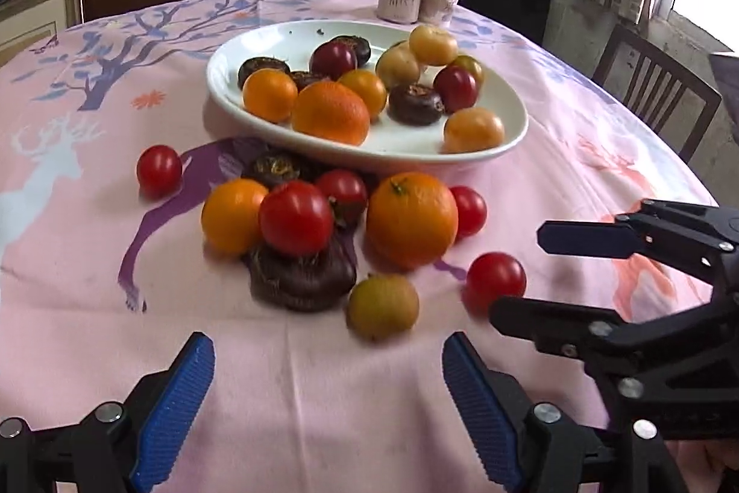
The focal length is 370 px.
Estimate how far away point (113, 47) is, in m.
0.380
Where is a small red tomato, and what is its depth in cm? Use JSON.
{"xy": [160, 166], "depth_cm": 19.4}
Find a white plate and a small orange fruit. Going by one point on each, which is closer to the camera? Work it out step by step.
White plate: pixel (290, 40), depth ≈ 33.3 cm
Small orange fruit: pixel (411, 212), depth ≈ 16.1 cm
Depths: 16.1 < 33.3
Closer: small orange fruit
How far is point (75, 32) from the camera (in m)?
0.442
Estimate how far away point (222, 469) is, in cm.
11.4
